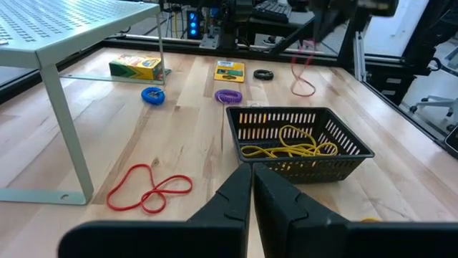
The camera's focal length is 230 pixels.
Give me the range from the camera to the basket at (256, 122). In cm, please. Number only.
33.6
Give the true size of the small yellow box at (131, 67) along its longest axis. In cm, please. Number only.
10.9
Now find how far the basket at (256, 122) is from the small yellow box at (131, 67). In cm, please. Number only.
33.1
